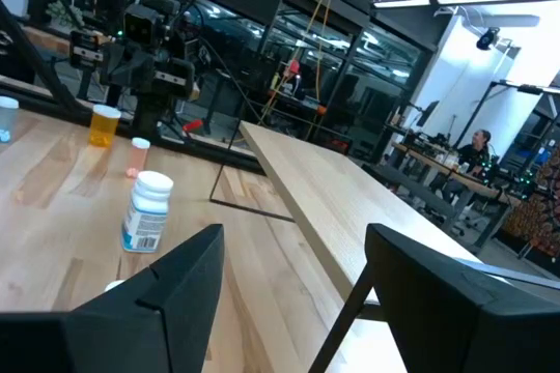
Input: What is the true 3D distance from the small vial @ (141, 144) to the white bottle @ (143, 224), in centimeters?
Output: 20.9 cm
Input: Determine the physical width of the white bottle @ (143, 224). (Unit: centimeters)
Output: 4.0 cm
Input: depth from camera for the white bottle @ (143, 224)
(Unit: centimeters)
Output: 36.4 cm
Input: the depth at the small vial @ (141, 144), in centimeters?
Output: 53.1 cm
